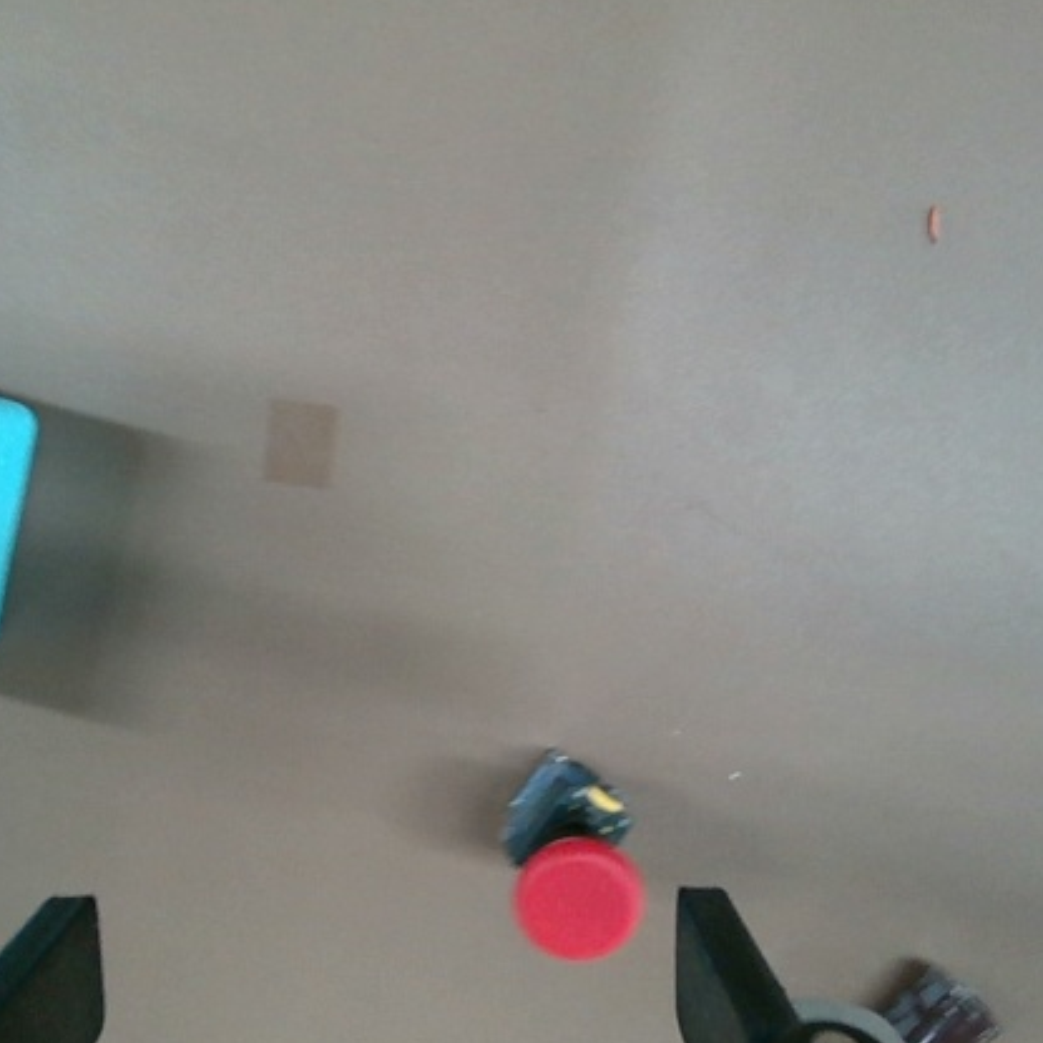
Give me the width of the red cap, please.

3.8 cm

